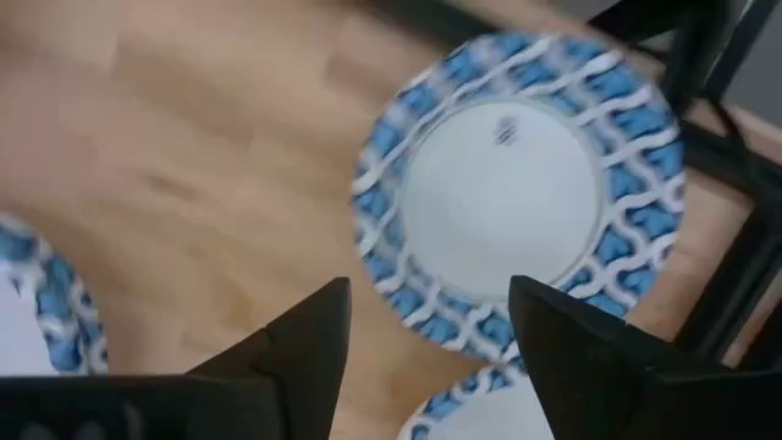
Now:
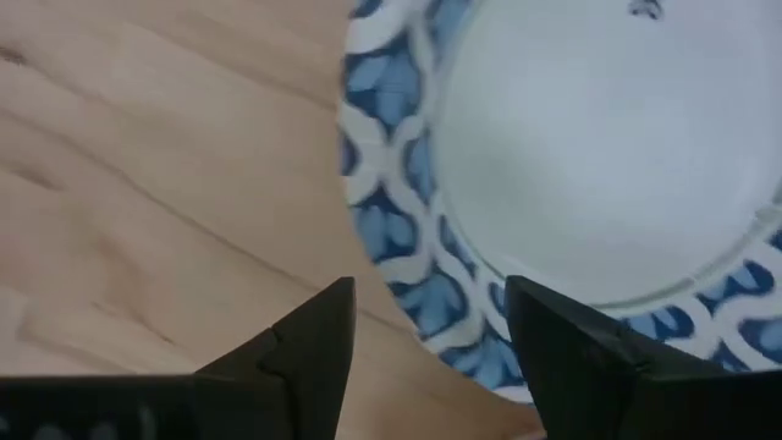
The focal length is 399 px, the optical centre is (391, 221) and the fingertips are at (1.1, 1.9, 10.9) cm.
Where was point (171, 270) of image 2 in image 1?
[264, 296]
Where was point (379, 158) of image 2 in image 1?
[373, 235]
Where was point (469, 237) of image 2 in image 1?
[423, 263]
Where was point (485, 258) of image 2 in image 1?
[433, 272]
